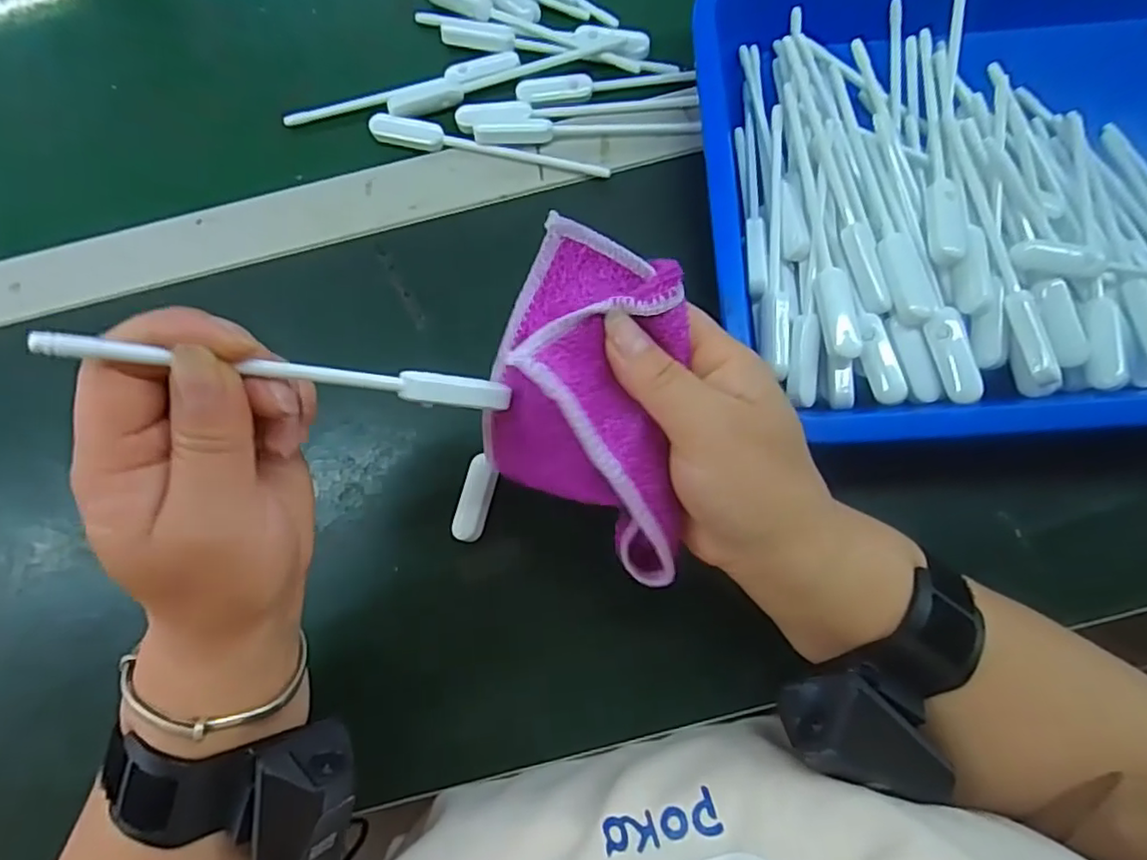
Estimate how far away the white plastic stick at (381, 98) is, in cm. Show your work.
Edge pixels: (283, 122), (518, 57)
Actual span ≈ 14.5 cm
Span in pixels = √((518 - 283)² + (122 - 57)²) = 244 px
Focal length ≈ 630 px
Distance = focal length × actual span / span in pixels = 630 × 14.5 / 244 = 37.4 cm
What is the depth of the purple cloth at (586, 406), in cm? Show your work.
Edge pixels: (659, 258), (645, 585)
Actual span ≈ 13.0 cm
Span in pixels = √((659 - 645)² + (585 - 258)²) = 327 px
Distance = focal length × actual span / span in pixels = 630 × 13.0 / 327 = 25.0 cm
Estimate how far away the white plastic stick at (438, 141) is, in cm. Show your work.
Edge pixels: (368, 125), (611, 173)
Actual span ≈ 14.3 cm
Span in pixels = √((611 - 368)² + (173 - 125)²) = 248 px
Distance = focal length × actual span / span in pixels = 630 × 14.3 / 248 = 36.3 cm
